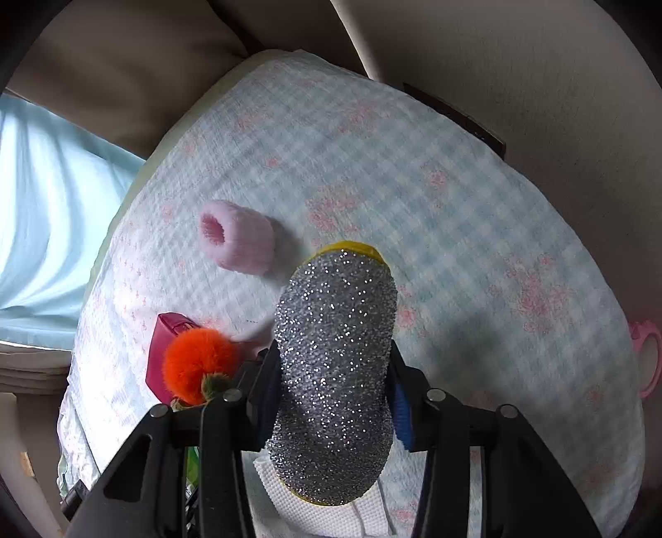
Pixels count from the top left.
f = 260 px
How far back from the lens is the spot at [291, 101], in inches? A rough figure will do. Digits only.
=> 9
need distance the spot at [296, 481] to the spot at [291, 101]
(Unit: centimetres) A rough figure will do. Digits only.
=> 33
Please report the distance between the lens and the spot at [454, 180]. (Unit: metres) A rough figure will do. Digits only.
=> 0.15
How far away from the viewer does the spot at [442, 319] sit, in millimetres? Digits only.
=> 153
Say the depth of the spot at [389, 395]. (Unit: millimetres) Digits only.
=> 91
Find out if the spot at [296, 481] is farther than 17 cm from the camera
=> No
